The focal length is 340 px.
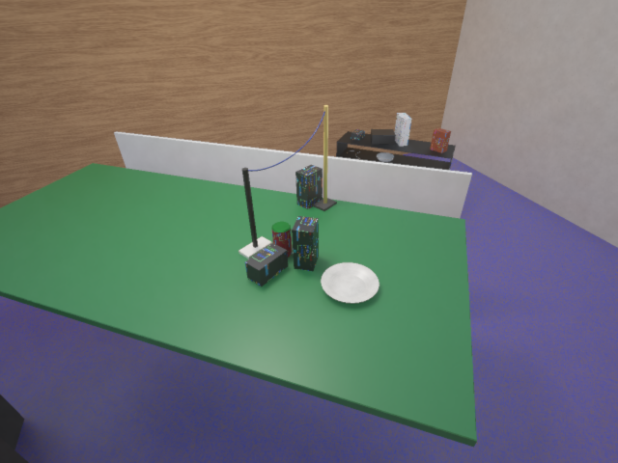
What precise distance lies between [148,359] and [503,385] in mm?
1949

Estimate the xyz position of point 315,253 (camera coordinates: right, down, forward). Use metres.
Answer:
(0.021, 0.073, 1.161)

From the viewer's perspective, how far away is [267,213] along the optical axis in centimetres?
148.0

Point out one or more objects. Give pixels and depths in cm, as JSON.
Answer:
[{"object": "can", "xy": [282, 235], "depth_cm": 116.5}, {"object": "plate", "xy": [350, 283], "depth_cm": 111.5}, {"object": "box", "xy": [305, 243], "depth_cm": 110.6}]

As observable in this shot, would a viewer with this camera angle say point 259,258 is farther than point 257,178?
No

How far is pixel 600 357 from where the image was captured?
1.922 m

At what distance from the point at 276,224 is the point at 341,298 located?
0.344 m

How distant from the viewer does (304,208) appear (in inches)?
59.34

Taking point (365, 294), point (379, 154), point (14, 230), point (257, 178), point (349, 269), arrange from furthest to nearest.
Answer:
1. point (379, 154)
2. point (257, 178)
3. point (14, 230)
4. point (349, 269)
5. point (365, 294)

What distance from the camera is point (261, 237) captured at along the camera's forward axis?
1.310 meters

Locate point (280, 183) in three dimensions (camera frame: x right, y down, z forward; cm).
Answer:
(-15.6, -26.2, 188.3)

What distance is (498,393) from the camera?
176.4cm

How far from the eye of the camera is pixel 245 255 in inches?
48.35

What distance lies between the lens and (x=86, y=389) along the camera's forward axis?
182.3 centimetres

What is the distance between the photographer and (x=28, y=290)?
1118mm

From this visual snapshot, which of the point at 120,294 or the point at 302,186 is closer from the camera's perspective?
the point at 120,294

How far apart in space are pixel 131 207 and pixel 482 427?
1924 mm

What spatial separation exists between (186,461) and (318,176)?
139.5 cm
